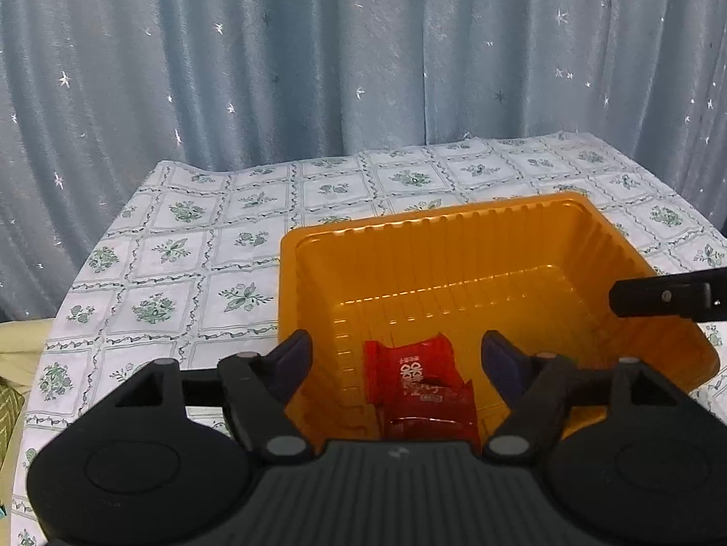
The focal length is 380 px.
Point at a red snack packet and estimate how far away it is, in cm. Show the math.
Position in the image: (429, 360)
Edge pixels: (365, 375), (453, 355)
Apparent span = √((453 − 365)² + (375 − 355)²) = 90 px
Real span ≈ 6.1 cm
Distance = focal length × real span ÷ apparent span = 380 × 6.1 ÷ 90 = 25.8 cm
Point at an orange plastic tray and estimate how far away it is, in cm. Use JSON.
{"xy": [530, 270], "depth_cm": 34.5}
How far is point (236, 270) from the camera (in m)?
0.35
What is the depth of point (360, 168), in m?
0.52
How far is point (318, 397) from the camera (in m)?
0.21
